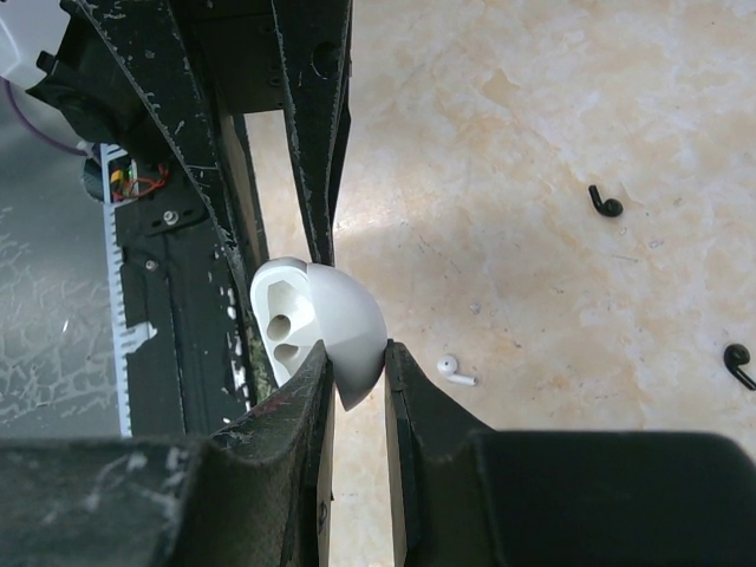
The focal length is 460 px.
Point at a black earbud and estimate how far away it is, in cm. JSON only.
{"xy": [736, 353], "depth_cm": 31.7}
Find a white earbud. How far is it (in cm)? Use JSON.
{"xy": [447, 365], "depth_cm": 36.3}
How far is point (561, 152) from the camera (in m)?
0.386
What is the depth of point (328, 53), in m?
0.120
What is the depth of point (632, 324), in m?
0.344
